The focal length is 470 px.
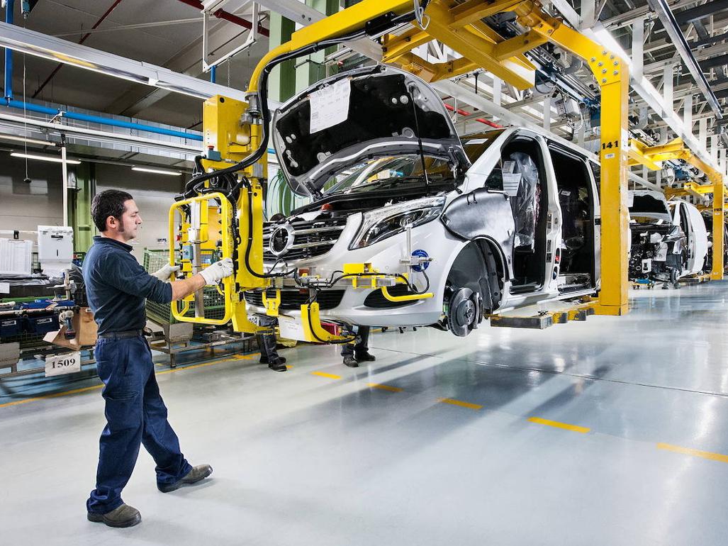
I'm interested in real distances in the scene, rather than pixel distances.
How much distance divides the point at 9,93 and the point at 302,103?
15.3 feet

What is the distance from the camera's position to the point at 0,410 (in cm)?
386

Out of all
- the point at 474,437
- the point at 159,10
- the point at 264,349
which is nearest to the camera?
the point at 474,437

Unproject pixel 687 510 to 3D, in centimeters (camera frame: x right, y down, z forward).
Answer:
(143, 104, 199)

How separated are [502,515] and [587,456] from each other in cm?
87

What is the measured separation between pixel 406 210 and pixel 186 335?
3572 millimetres

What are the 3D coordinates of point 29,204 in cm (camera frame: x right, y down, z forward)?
(-896, -184, 1296)

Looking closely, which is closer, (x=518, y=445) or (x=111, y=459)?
(x=111, y=459)

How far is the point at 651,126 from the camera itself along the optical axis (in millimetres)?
10307

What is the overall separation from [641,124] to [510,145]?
4573mm

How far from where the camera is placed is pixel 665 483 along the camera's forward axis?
87.7 inches

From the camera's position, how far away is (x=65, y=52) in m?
4.62

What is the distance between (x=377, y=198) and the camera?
3341 mm

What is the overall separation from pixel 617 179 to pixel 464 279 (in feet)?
6.75

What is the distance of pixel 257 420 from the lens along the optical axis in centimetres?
337

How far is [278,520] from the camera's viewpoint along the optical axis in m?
2.04

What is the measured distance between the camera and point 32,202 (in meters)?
13.0

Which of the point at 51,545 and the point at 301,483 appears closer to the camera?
the point at 51,545

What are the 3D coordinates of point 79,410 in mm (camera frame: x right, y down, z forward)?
(-2261, 1092, 3824)

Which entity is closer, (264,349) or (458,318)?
(458,318)

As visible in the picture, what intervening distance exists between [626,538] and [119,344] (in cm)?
228

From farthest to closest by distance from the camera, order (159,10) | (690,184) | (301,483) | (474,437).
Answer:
(690,184) → (159,10) → (474,437) → (301,483)

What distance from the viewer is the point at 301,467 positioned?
101 inches
